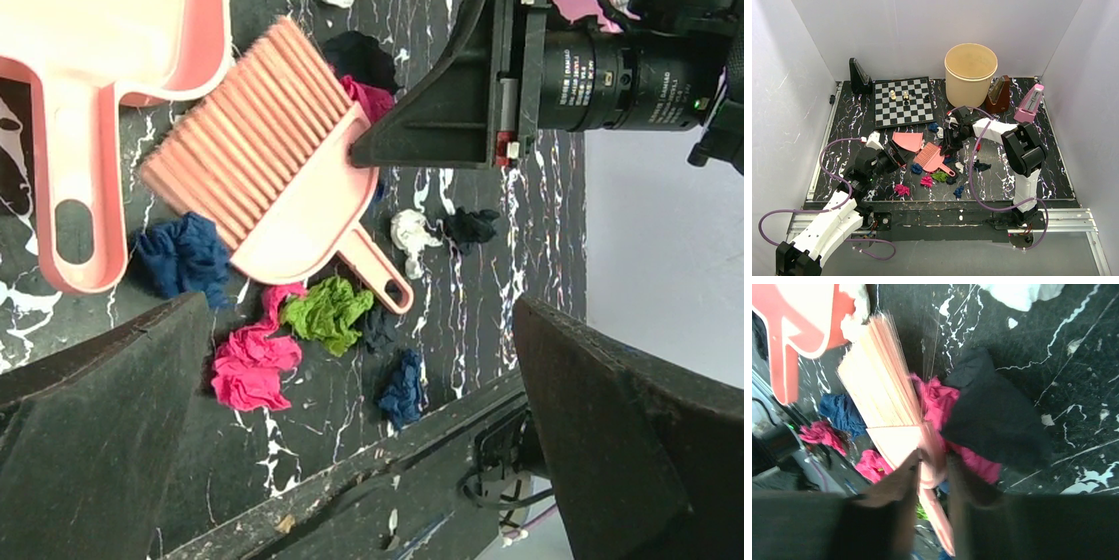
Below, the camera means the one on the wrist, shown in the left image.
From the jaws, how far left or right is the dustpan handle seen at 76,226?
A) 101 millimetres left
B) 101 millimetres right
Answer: A) 101 millimetres left
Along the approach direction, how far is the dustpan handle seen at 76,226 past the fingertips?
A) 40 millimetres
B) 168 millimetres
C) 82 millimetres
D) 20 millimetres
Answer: A) 40 millimetres
